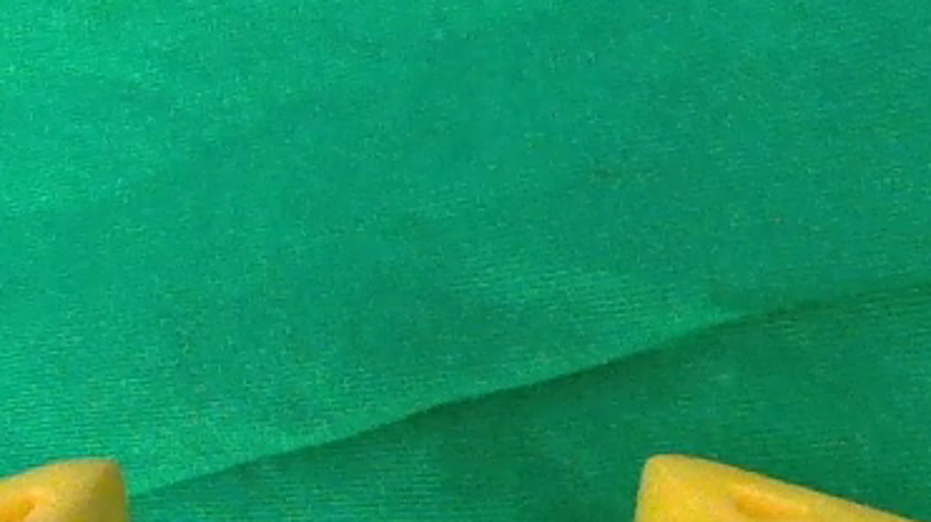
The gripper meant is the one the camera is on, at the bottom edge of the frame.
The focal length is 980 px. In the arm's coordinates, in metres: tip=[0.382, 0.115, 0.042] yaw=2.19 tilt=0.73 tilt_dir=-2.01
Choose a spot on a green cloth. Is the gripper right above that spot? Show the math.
Green cloth: pixel (631, 56)
Spot straight below the gripper: (457, 468)
Offset right in the image ≈ 0.022 m
Offset up in the image ≈ 0.047 m
Image right, in the arm's axes = (cos(yaw), sin(yaw)) = (cos(2.19), sin(2.19)) = (-0.580, 0.814)
Image up, in the arm's axes = (-sin(yaw), cos(yaw)) = (-0.814, -0.580)
Move = offset right × image right + offset up × image up = 0.022 × (-0.580, 0.814) + 0.047 × (-0.814, -0.580) = (-0.051, -0.009) m
Target = tip + move = (0.382, 0.115) + (-0.051, -0.009) = (0.331, 0.106) m
Distance to move = √((-0.051)² + (-0.009)²) = 0.052 m
Lined up (within 0.02 m)? 0.052 ≥ 0.02, so no
